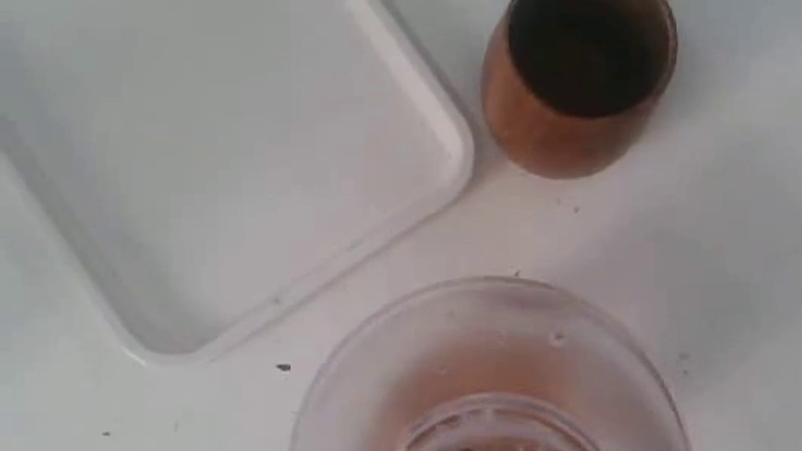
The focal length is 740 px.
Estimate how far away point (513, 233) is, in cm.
33.3
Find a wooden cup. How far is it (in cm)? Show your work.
Location: (577, 74)
Edge pixels: (481, 89), (665, 89)
Size in pixels = 665 − 481 = 184 px
True size ≈ 7.1 cm
Depth = focal length × true size ÷ size in pixels = 740 × 7.1 ÷ 184 = 28.6 cm
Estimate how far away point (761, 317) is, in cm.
33.7
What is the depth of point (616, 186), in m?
0.337
